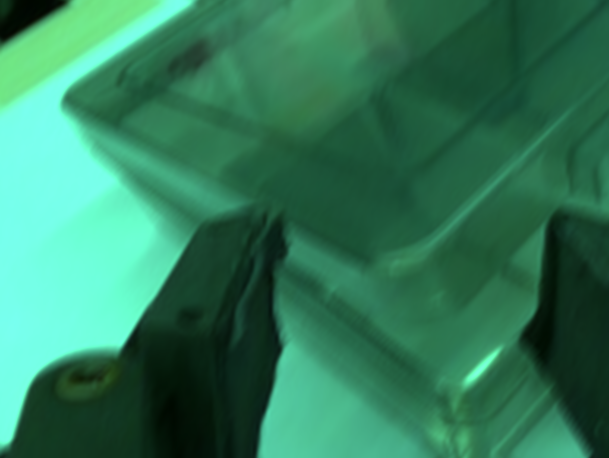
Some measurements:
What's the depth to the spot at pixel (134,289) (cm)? About 19.7 cm
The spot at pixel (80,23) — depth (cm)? About 36.9 cm
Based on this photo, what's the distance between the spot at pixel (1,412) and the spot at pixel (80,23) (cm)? About 24.5 cm
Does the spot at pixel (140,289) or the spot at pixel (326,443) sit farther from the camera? The spot at pixel (140,289)
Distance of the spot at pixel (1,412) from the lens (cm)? About 18.1 cm
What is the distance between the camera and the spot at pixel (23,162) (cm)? About 25.6 cm
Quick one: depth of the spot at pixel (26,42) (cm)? About 36.9 cm
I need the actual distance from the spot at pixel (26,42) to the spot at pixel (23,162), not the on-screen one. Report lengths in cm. About 14.0 cm
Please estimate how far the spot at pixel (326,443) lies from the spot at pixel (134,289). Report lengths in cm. About 7.8 cm
